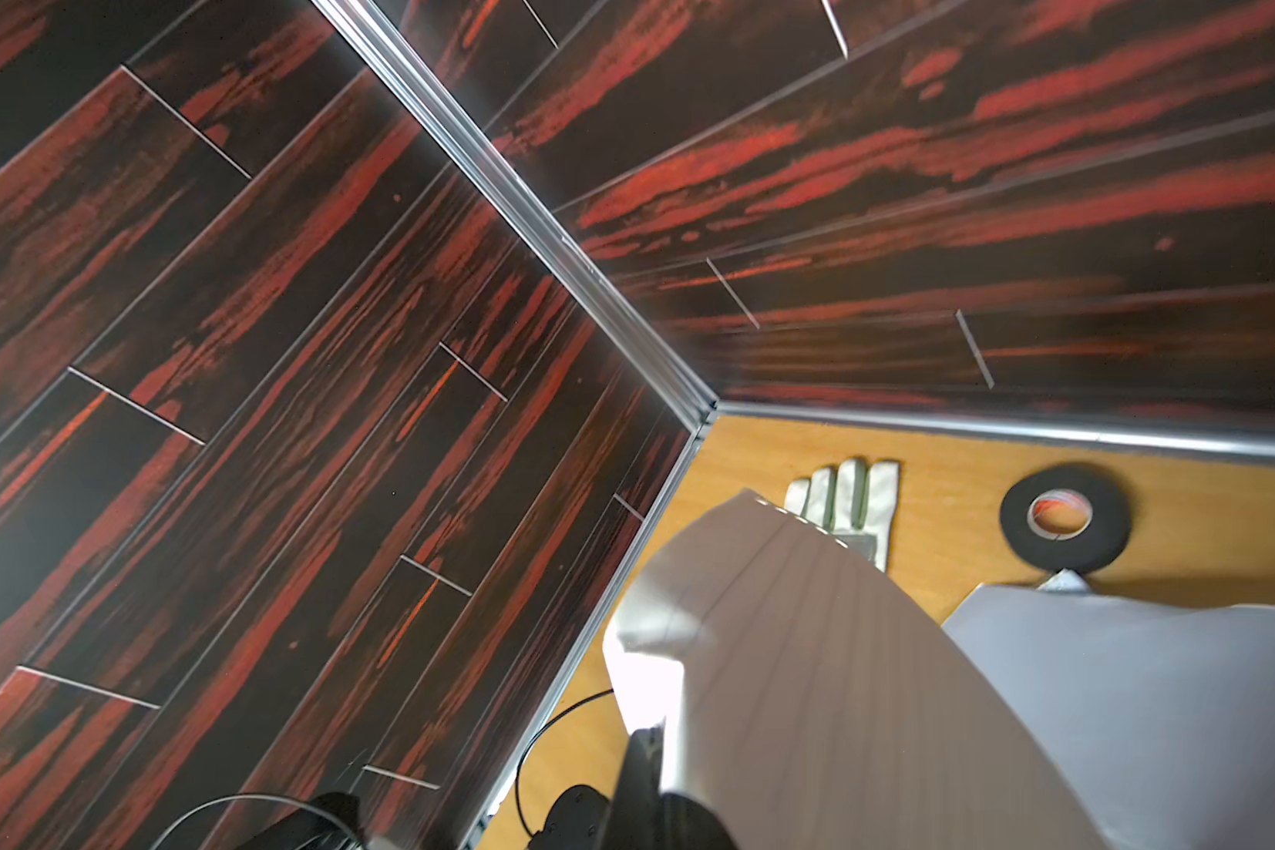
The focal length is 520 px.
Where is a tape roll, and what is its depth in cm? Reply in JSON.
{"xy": [1078, 544], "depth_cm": 41.8}
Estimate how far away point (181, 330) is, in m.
0.507
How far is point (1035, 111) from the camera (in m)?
0.292
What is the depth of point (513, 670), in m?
0.755
